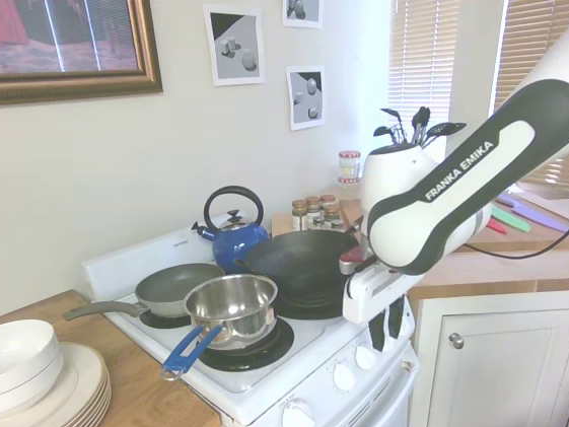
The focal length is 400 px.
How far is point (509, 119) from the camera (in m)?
0.357
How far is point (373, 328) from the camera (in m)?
0.678
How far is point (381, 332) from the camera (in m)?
0.672
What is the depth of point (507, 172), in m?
0.369
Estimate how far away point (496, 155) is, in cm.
37.1
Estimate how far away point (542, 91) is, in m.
0.338
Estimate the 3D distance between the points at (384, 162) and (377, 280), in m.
0.176
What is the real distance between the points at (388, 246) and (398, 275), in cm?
19.9
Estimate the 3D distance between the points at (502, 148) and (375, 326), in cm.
38.0
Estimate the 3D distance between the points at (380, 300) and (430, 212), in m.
0.234
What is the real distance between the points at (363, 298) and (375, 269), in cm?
5.2
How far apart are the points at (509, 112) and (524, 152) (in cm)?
3.9
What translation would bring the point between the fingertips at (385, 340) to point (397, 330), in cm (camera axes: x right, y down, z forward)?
1.9, -1.9, -0.3
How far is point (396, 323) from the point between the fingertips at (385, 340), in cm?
3.7
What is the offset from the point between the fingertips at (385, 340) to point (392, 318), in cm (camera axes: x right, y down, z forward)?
1.0, -3.9, -0.3
